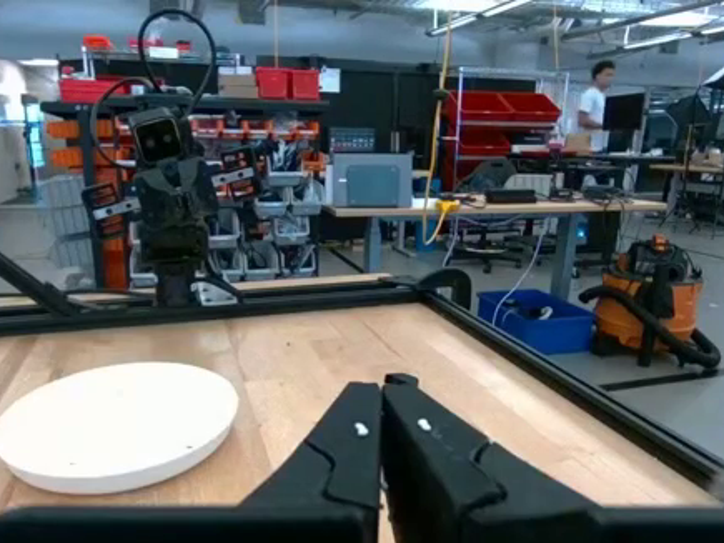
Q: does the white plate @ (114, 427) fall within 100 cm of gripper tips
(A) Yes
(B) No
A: A
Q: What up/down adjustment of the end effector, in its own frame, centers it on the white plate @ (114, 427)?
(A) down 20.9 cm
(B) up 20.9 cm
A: A
